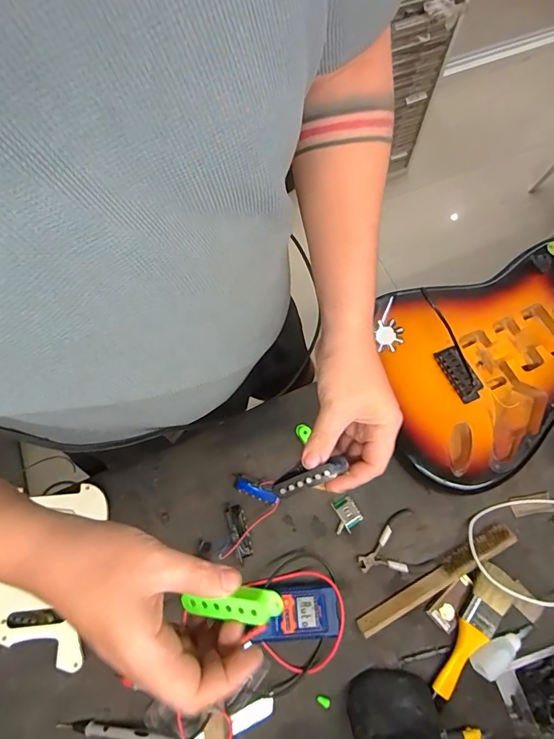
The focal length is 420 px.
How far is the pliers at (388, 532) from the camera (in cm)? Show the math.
Opposite edges: (356, 562), (438, 557)
True size across the view ≈ 10.8 cm
Size in pixels = √((438 − 356)² + (562 − 557)²) = 82 px
Distance = focal length × true size / size in pixels = 420 × 10.8 / 82 = 55.3 cm
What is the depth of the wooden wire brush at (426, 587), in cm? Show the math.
Opposite edges: (358, 629), (510, 529)
True size across the view ≈ 23.3 cm
Size in pixels = √((510 − 358)² + (629 − 529)²) = 182 px
Distance = focal length × true size / size in pixels = 420 × 23.3 / 182 = 53.8 cm
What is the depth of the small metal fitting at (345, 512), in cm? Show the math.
Opposite edges: (342, 495), (349, 533)
True size across the view ≈ 5.2 cm
Size in pixels = √((349 − 342)² + (533 − 495)²) = 39 px
Distance = focal length × true size / size in pixels = 420 × 5.2 / 39 = 56.0 cm
